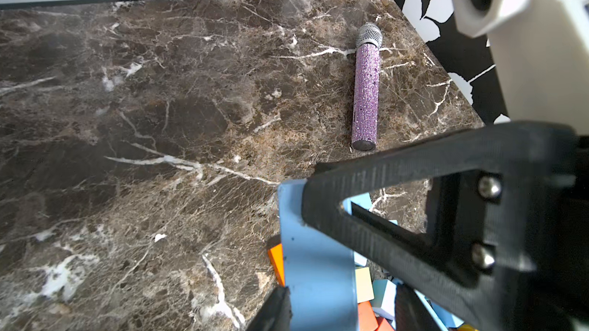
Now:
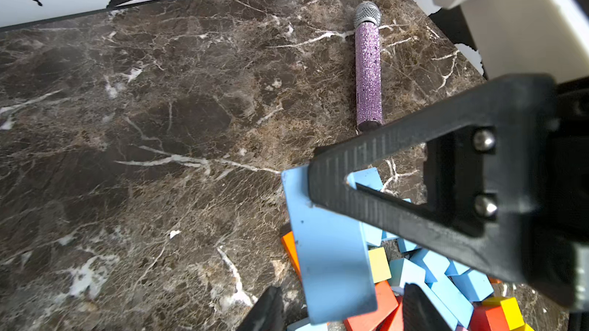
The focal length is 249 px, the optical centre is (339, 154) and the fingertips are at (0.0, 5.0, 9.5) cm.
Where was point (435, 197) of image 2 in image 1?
[434, 232]
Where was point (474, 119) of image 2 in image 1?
[482, 163]
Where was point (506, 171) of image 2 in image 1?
[510, 224]
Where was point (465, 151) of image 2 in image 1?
[469, 193]
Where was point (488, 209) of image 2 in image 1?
[486, 260]
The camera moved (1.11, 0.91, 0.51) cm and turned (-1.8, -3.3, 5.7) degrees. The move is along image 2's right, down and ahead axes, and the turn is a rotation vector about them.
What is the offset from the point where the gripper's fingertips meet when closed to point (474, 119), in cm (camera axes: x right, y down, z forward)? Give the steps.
In image 1: (482, 163)
Lens distortion: small, but non-square pixels can throw off triangulation
Depth ≈ 8.3 cm
Right of the camera = (x - centre x) · depth / focal length = (474 - 339) · 8.3 / 249 = 4.5 cm
Down from the camera = (y - centre y) · depth / focal length = (119 - 154) · 8.3 / 249 = -1.2 cm
Offset = (right, down, depth) - fingertips = (4.5, -1.2, 8.3) - (0.0, 5.0, 9.5) = (4.5, -6.2, -1.2) cm
Would closing now pinch that exact spot? no
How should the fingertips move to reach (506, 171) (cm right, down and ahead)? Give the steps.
In image 1: (510, 224)
Lens distortion: small, but non-square pixels can throw off triangulation
Depth ≈ 8.2 cm
Right of the camera = (x - centre x) · depth / focal length = (506 - 339) · 8.2 / 249 = 5.5 cm
Down from the camera = (y - centre y) · depth / focal length = (171 - 154) · 8.2 / 249 = 0.6 cm
Offset = (right, down, depth) - fingertips = (5.5, 0.6, 8.2) - (0.0, 5.0, 9.5) = (5.5, -4.4, -1.3) cm
Would closing now pinch that exact spot? no
